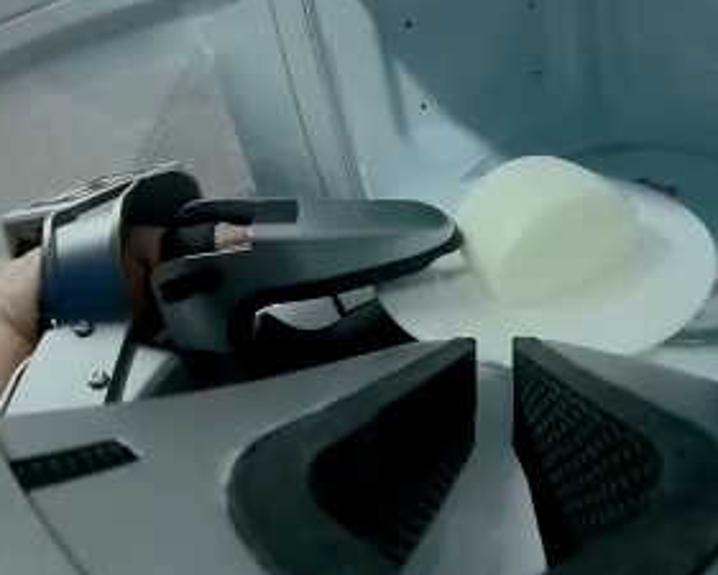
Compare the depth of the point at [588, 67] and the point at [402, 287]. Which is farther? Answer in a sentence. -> Between the point at [588, 67] and the point at [402, 287], the more distant from the lens is the point at [588, 67].
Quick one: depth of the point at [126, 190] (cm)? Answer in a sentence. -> The camera is separated from the point at [126, 190] by 14.8 centimeters.
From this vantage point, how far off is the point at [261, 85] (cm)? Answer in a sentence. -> In this image, the depth of the point at [261, 85] is roughly 24.5 centimeters.
